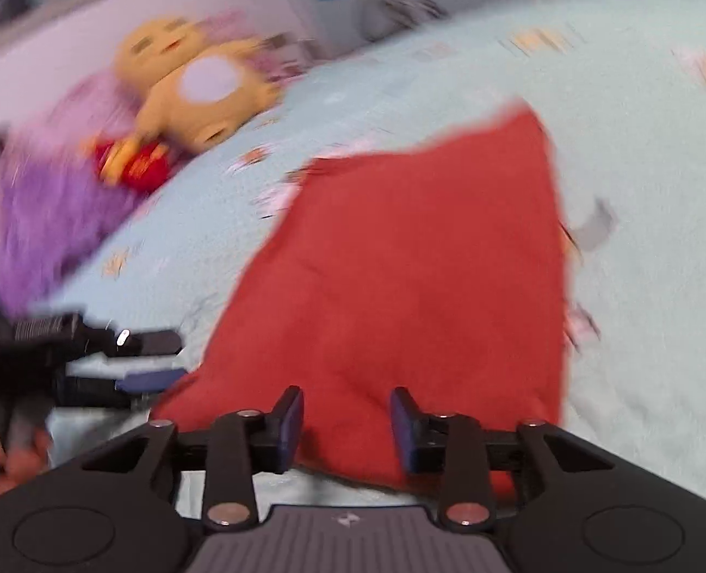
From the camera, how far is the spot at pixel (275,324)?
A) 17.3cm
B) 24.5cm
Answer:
B)
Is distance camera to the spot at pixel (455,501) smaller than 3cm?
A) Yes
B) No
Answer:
B)
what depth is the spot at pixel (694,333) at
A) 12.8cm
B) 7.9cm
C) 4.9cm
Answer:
A)
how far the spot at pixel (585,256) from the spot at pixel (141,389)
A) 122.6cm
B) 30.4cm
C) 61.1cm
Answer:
B)
